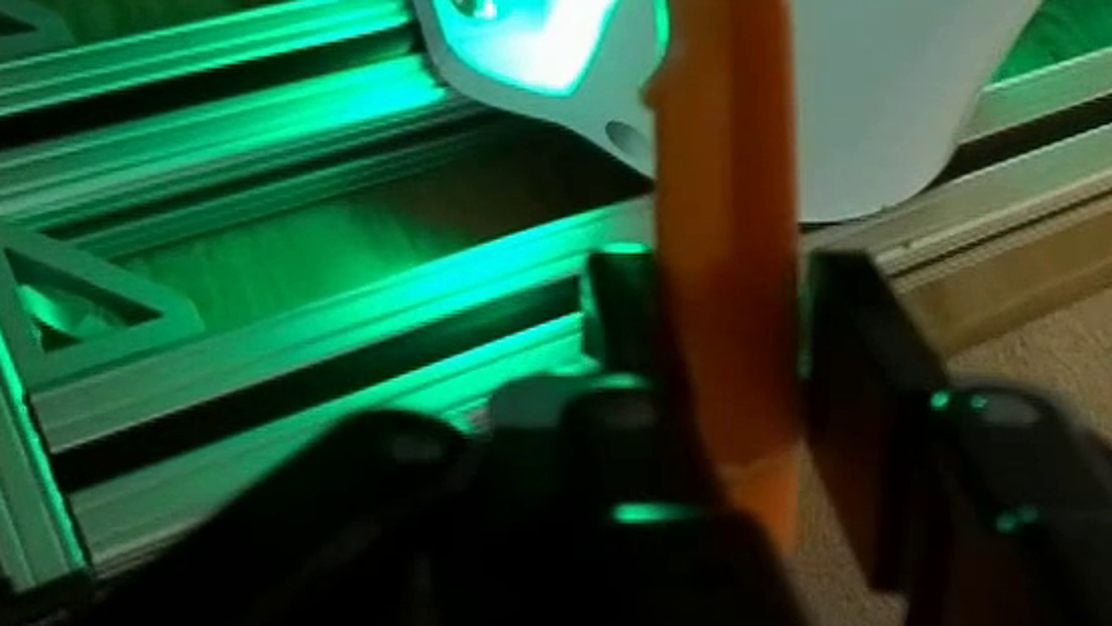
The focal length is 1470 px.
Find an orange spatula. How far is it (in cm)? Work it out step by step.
Pixel: (726, 65)
Endpoints: (656, 175), (795, 171)
Apparent size = √((795 − 656)² + (175 − 171)²) = 139 px
Physical size ≈ 1.5 cm
Depth = focal length × physical size / apparent size = 1470 × 1.5 / 139 = 15.9 cm
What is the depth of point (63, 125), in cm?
32.0
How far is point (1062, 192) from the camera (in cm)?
40.2
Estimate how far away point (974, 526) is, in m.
0.110
